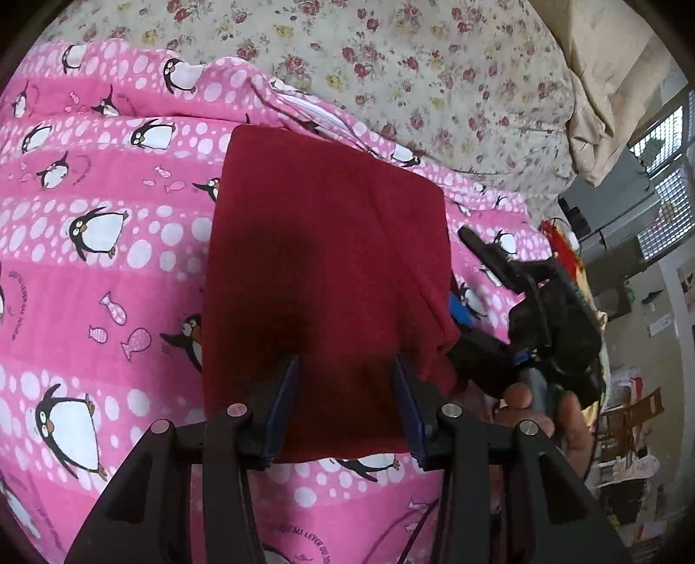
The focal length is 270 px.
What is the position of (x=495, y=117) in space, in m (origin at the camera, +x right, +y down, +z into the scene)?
(0.295, -0.346, 0.389)

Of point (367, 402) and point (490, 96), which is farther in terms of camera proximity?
point (490, 96)

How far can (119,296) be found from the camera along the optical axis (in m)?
0.119

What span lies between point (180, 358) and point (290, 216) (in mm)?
103

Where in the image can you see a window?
[664,182]

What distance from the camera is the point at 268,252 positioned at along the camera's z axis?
13.3 cm

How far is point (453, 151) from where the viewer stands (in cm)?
37.9

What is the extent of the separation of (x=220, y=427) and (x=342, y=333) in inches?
3.10

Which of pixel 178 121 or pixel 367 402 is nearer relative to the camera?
pixel 367 402

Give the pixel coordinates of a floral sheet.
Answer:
(434, 78)

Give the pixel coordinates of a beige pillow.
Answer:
(608, 87)

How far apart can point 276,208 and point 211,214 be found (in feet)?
0.274

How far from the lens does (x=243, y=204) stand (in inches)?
5.31

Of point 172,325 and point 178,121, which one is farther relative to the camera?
point 178,121

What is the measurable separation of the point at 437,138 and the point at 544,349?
0.352 meters

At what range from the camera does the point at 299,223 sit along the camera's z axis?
14.4 cm

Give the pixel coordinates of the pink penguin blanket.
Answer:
[100, 269]

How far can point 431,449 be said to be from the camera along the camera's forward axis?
0.066 meters

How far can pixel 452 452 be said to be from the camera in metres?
0.062

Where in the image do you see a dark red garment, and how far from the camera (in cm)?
(326, 269), 14.2 cm

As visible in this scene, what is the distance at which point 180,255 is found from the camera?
0.509 ft

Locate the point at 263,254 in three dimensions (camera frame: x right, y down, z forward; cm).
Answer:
(-4.3, -1.9, 13.1)
